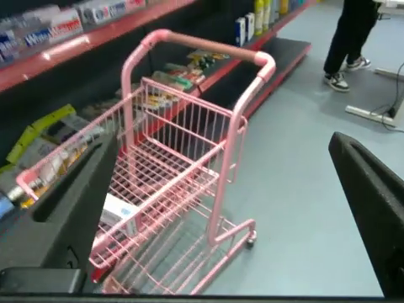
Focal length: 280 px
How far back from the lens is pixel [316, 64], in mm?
2221 millimeters.
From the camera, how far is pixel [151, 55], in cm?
Looks like 136.2 centimeters.
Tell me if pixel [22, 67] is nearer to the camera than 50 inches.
yes
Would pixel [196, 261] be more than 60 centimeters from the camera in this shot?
yes
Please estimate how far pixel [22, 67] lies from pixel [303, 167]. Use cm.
approx 135.1 centimeters
